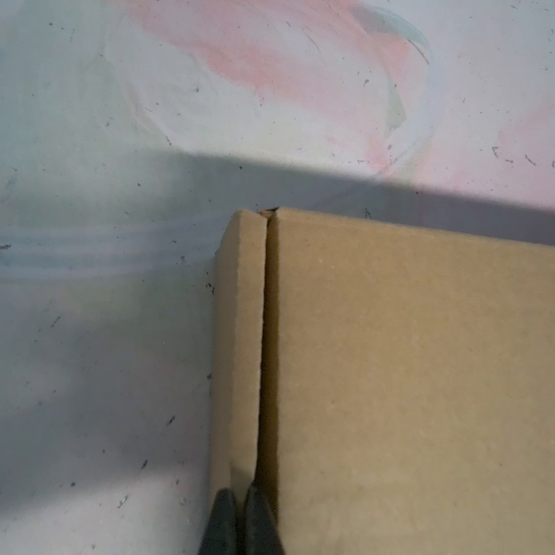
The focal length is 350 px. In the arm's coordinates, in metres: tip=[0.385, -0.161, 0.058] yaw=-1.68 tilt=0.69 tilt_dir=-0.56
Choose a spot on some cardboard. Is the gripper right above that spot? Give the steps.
Cardboard: at (482, 407)
Where the gripper would land: (190, 455)
Error right in the image ≈ 0.099 m
Error up in the image ≈ 0.018 m
Image right, in the arm's axes = (cos(yaw), sin(yaw)) = (cos(-1.68), sin(-1.68)) = (-0.109, -0.994)
Image up, in the arm's axes = (-sin(yaw), cos(yaw)) = (0.994, -0.109)
Move = error right × image right + error up × image up = 0.099 × (-0.109, -0.994) + 0.018 × (0.994, -0.109) = (0.007, -0.100) m
Target = tip + move = (0.385, -0.161) + (0.007, -0.100) = (0.392, -0.261) m
Distance to move = √(0.007² + (-0.100)²) = 0.100 m
Lined up (within 0.02 m)? 0.100 ≥ 0.02, so no
